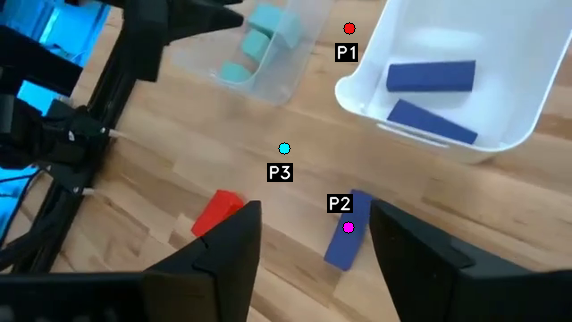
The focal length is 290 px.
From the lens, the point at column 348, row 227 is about 27.7 cm away.
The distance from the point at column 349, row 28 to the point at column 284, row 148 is 16.2 cm.
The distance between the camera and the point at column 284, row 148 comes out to 34.3 cm.
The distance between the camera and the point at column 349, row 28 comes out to 34.1 cm.
